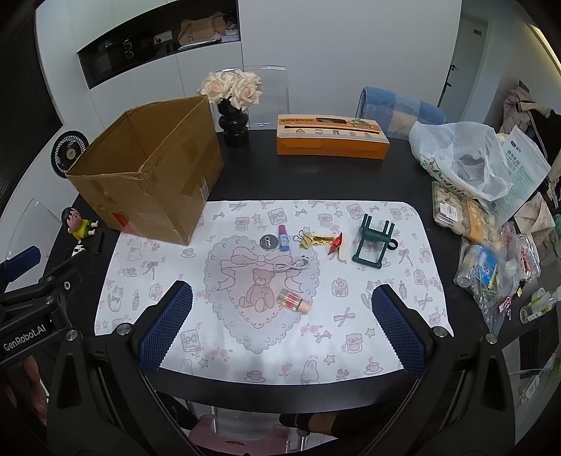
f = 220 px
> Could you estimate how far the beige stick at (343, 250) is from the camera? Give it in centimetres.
44.8 cm
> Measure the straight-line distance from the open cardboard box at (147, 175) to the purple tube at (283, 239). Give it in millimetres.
298 mm
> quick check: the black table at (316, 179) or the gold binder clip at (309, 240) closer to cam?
the gold binder clip
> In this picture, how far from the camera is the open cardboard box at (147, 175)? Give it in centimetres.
29.8 cm
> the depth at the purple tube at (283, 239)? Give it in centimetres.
47.0 cm
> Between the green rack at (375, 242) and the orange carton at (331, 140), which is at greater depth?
the orange carton
